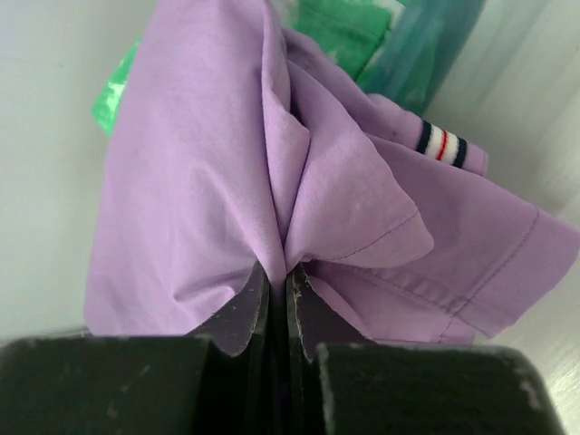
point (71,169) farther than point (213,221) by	13 inches
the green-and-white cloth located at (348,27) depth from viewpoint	8 inches
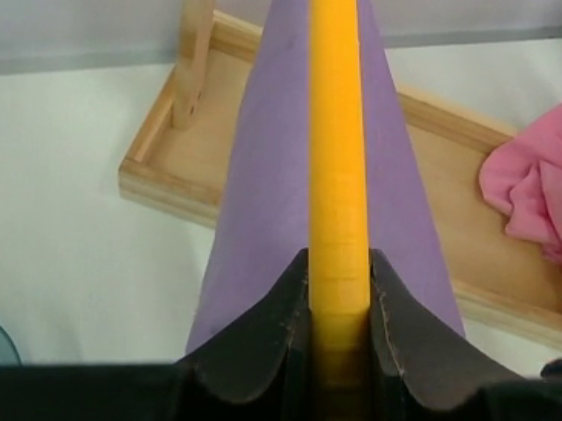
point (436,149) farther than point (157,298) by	6 inches
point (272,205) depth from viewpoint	8 inches
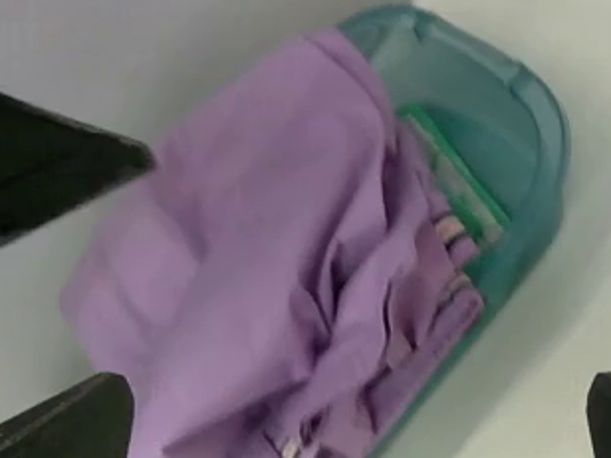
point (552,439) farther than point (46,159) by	5 inches
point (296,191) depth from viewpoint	19 inches
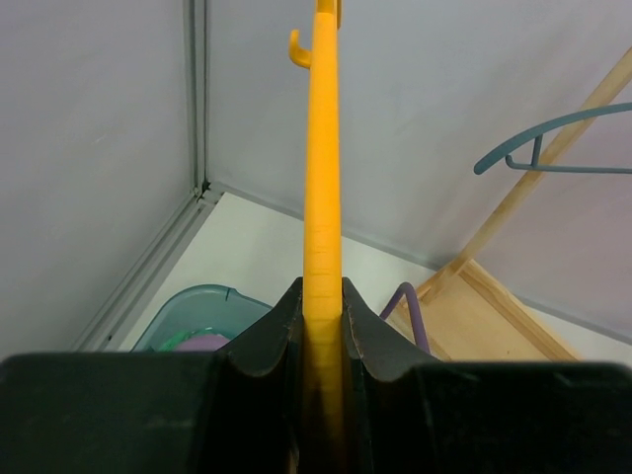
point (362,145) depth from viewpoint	27 inches
